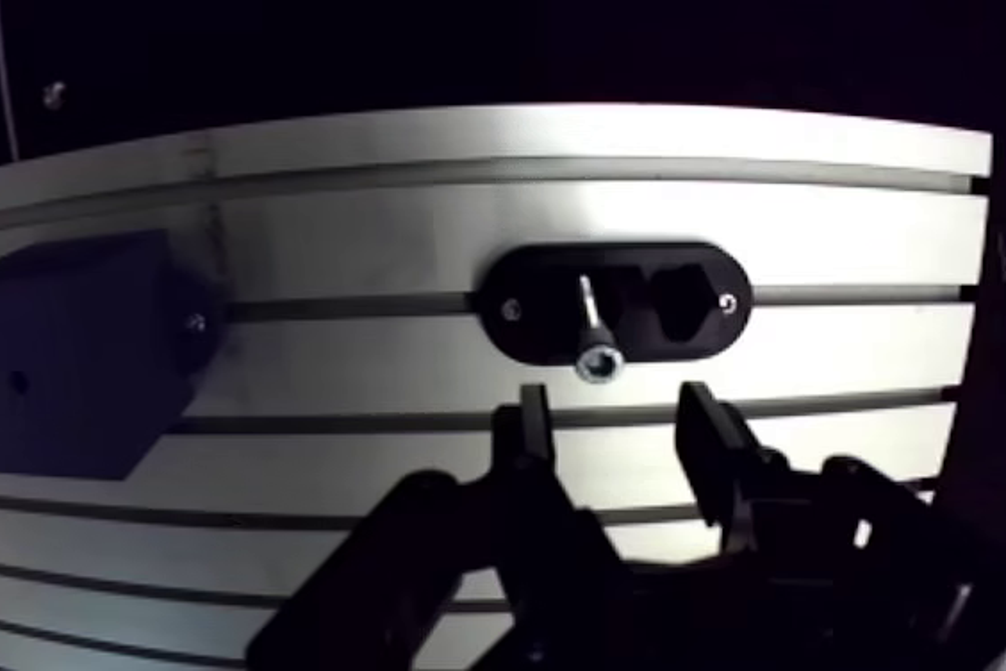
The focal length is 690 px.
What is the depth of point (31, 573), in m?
0.32
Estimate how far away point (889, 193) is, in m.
0.24
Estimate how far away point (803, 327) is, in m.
0.27
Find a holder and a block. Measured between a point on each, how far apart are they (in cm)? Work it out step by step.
Holder: pixel (634, 268), depth ~ 24.6 cm
Block: pixel (70, 357), depth ~ 19.4 cm
Gap in the image plane ~ 19.3 cm
Depth gap = 24.6 - 19.4 = 5.2 cm
Distance = sqrt(gap in the image plane**2 + depth gap**2) = sqrt(19.3**2 + 5.2**2) = 20.0 cm
